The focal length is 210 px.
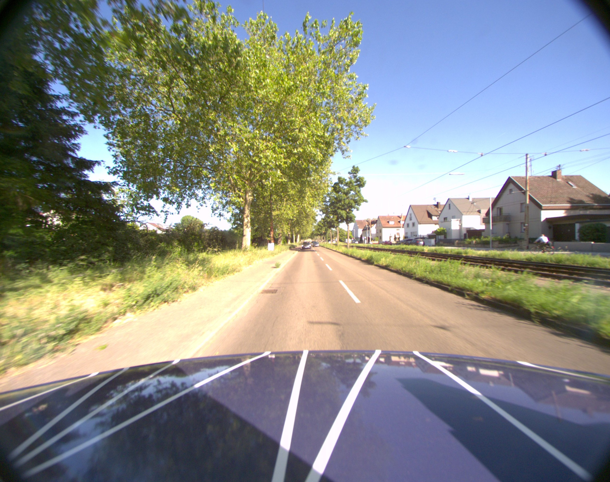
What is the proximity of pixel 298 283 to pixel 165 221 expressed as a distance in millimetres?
9782

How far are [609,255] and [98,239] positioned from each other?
116ft

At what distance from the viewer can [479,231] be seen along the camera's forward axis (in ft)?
138

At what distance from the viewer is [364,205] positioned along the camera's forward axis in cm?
2873

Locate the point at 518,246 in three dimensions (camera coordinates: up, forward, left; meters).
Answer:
(-0.35, 28.08, -27.78)

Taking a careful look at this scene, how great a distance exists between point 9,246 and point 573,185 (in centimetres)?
5464

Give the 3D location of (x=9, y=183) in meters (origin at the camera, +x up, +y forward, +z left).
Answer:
(1.92, 6.89, 9.55)

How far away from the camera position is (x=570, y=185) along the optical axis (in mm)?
30931

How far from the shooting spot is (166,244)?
49.5 feet

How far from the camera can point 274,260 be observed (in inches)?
700

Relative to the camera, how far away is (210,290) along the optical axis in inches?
279

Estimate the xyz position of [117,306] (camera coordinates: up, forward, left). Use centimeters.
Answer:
(-115, 391, 345)

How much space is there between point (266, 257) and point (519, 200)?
37073mm

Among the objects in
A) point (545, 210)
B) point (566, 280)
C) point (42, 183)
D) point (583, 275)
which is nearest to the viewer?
point (42, 183)

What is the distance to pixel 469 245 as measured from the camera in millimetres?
33380

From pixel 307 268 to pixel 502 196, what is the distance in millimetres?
36866

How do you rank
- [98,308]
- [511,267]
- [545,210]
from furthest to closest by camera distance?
[545,210], [511,267], [98,308]

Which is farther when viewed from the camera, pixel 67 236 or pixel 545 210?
pixel 545 210

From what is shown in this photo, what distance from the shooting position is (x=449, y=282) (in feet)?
21.4

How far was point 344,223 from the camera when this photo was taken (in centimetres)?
3210

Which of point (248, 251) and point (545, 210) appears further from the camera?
point (545, 210)

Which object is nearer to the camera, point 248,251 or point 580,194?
point 248,251

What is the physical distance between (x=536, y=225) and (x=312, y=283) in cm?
3640
